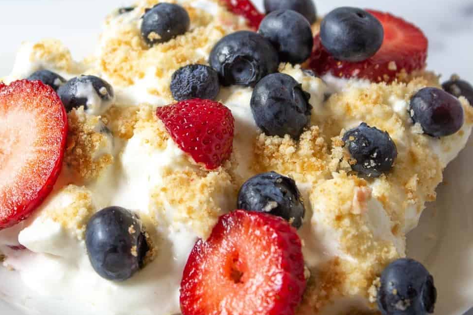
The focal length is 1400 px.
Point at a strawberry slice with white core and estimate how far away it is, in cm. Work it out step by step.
Pixel: (385, 60)
Opposite edges: (309, 68), (427, 41)
Span in the image = sqrt((427 - 309)**2 + (68 - 41)**2) = 121 px
True span ~ 2.9 cm
Distance from the camera = focal length * true span / span in the image = 1400 * 2.9 / 121 = 33.6 cm
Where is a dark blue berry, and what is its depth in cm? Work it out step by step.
Pixel: (116, 243)
Opposite edges: (109, 206), (121, 281)
Span in the image = sqrt((121 - 109)**2 + (281 - 206)**2) = 76 px
True span ~ 1.6 cm
Distance from the camera = focal length * true span / span in the image = 1400 * 1.6 / 76 = 29.5 cm
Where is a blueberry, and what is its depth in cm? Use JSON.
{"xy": [406, 293], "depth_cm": 28.3}
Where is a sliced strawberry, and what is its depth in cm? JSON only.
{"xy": [244, 281], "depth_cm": 28.4}
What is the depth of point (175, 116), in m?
0.306
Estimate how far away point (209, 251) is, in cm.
29.1
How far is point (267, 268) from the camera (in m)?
0.282
